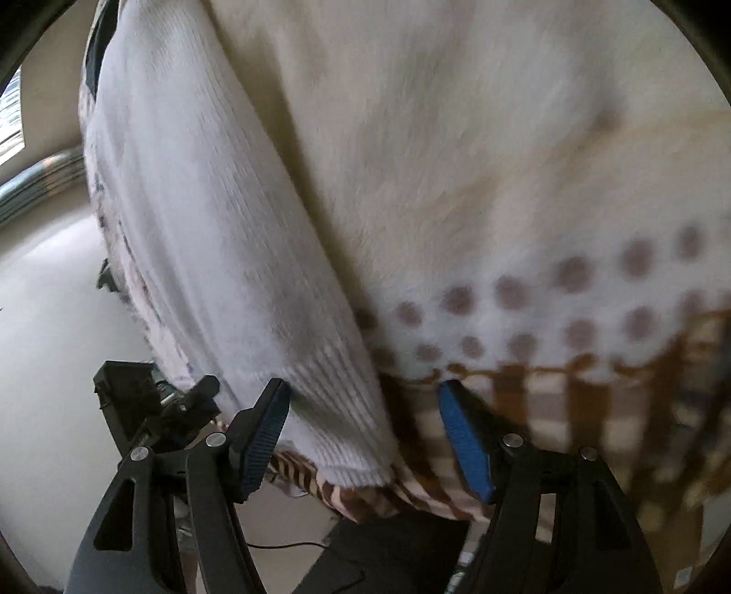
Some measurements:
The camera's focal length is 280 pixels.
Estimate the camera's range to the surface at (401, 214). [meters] 0.094
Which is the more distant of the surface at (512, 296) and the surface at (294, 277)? surface at (294, 277)
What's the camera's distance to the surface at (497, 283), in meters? 0.082
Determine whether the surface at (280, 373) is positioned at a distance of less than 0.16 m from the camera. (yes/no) Yes
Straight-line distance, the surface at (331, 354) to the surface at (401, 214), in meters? 0.062
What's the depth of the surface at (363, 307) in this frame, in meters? 0.123
